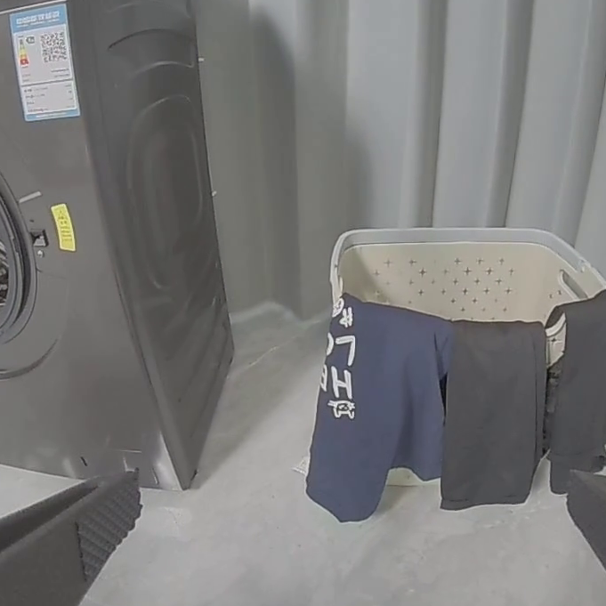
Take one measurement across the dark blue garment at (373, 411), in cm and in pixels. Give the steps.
Physical size ≈ 16.1 cm
Opposite edges: (317, 404), (443, 421)
Size in the image = √((443 - 317)² + (421 - 404)²) = 127 px
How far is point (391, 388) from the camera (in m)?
0.54
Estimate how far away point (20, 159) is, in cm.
43.8
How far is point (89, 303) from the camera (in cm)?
51.2
